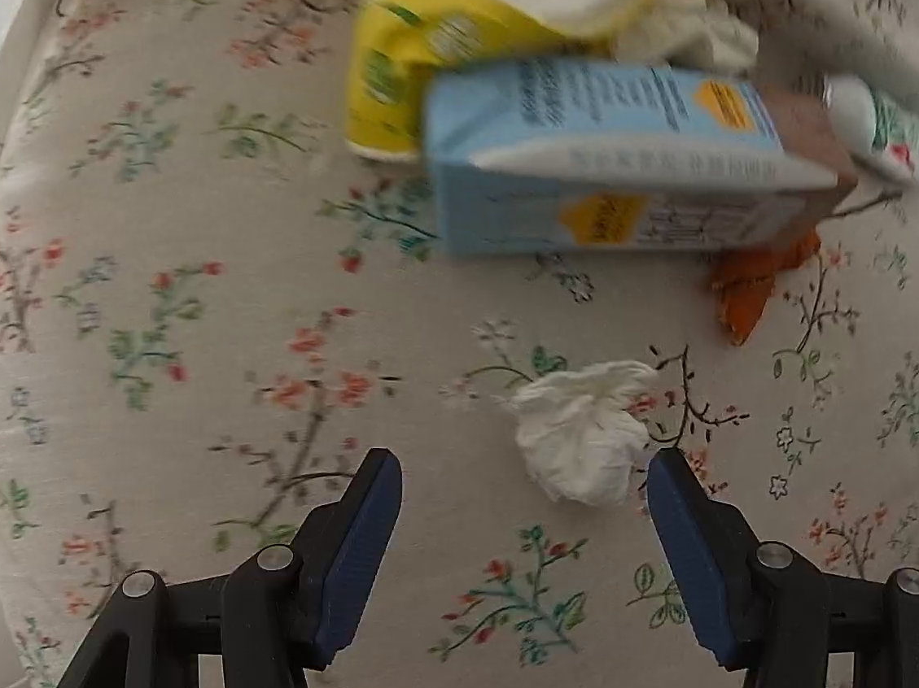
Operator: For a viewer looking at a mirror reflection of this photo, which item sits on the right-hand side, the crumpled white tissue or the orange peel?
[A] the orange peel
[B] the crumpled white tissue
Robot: [B] the crumpled white tissue
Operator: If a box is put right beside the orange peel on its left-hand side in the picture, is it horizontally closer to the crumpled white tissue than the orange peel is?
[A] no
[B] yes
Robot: [B] yes
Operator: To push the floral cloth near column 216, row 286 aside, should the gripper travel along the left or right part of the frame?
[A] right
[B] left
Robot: [B] left
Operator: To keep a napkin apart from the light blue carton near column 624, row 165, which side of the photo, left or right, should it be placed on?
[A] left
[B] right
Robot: [A] left
